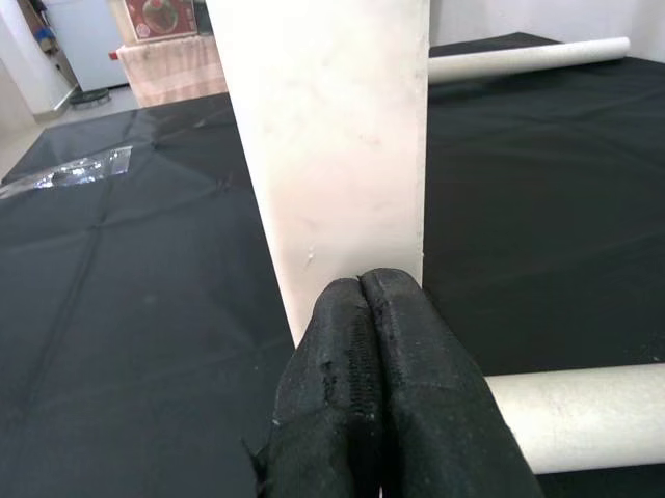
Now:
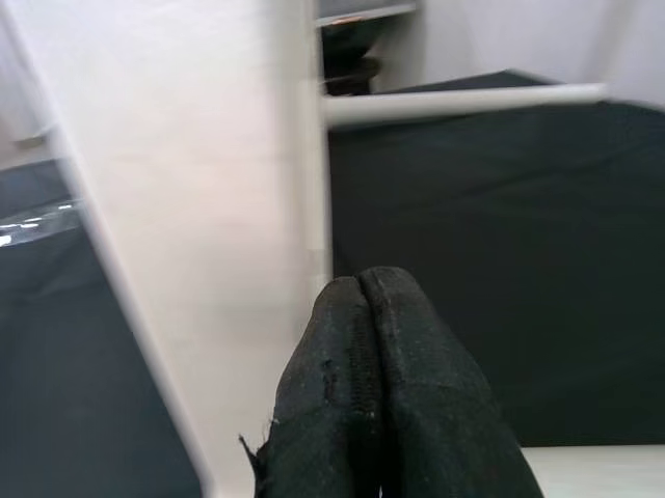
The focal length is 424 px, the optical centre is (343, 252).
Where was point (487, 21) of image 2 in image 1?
out of view
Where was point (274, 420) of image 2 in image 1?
on the gripper
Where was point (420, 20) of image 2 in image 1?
out of view
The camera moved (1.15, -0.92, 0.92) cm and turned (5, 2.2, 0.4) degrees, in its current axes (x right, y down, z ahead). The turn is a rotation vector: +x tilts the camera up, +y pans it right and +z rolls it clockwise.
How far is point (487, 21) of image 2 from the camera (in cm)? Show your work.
Match in image 1: out of view, so can't triangulate
Depth by eye ≈ 78.5 cm
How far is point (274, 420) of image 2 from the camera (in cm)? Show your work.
Match in image 1: it moves with the camera, so can't triangulate
Depth by eye ≈ 6.0 cm
